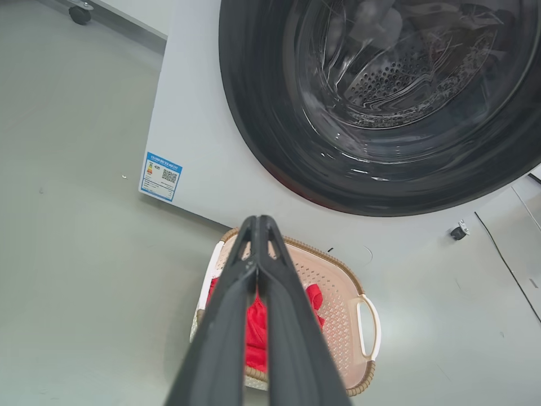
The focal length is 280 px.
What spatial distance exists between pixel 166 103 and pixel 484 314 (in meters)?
1.30

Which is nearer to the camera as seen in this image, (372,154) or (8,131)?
(372,154)

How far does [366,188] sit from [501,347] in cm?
98.8

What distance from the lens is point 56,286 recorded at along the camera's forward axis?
42.5 centimetres

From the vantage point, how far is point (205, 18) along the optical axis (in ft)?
1.22

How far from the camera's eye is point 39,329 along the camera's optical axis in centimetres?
37.6

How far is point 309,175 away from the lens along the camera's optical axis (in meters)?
0.48

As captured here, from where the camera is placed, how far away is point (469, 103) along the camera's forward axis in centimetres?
43.4

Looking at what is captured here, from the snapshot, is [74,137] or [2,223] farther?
[74,137]

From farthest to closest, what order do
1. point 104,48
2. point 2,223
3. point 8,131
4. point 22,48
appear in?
point 104,48, point 22,48, point 8,131, point 2,223

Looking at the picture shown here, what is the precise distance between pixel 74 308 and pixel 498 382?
47.23 inches

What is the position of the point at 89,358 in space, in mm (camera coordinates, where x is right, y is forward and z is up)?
(-278, 384, -239)

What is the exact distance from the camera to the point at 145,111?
83.1 centimetres

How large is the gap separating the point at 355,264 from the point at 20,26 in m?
1.26

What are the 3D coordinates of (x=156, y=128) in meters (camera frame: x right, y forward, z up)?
(-0.207, 0.492, 0.135)

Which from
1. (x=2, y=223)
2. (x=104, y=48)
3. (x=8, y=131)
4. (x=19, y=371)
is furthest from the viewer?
(x=104, y=48)

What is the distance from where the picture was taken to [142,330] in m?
0.45

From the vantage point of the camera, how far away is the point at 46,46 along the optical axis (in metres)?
0.81

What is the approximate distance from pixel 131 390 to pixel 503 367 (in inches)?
45.60

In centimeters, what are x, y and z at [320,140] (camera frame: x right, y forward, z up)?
(8.2, 46.3, 10.2)

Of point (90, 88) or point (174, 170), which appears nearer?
point (174, 170)

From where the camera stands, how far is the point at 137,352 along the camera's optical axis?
1.385 feet

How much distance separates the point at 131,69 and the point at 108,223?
65.6cm
